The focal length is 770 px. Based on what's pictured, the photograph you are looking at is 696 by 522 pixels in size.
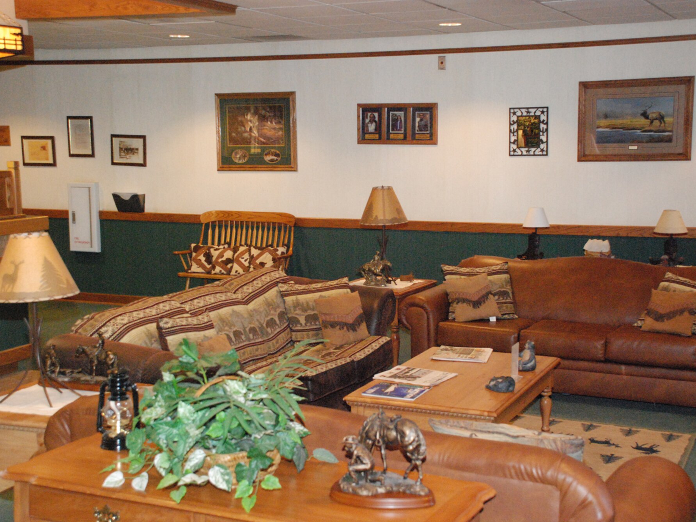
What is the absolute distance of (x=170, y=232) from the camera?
29.4 ft

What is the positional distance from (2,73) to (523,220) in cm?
653

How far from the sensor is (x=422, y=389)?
4.04 m

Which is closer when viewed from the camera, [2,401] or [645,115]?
[2,401]

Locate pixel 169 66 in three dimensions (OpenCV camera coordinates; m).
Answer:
(-2.04, -2.23, 8.83)

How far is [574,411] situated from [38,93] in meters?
7.41

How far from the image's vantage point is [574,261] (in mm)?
6212

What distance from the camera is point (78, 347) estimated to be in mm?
3418

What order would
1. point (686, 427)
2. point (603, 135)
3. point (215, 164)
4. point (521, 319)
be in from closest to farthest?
1. point (686, 427)
2. point (521, 319)
3. point (603, 135)
4. point (215, 164)

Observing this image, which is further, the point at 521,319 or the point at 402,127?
the point at 402,127

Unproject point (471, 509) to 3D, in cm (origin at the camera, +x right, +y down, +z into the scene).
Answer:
(30, 61, 186)

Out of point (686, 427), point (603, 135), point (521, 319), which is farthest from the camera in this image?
point (603, 135)

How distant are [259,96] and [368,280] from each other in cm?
300

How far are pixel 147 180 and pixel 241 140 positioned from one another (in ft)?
4.31

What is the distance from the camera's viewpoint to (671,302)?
5292 mm

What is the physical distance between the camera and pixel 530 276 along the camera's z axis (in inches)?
246

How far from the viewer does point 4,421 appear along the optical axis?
3315 millimetres

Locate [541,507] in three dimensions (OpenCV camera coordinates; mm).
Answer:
(525, 669, 2077)

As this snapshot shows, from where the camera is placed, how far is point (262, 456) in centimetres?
193

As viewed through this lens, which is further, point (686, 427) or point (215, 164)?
point (215, 164)

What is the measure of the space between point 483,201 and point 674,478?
549cm

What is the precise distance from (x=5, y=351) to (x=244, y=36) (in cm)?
382

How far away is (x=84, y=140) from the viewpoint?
9.24 m
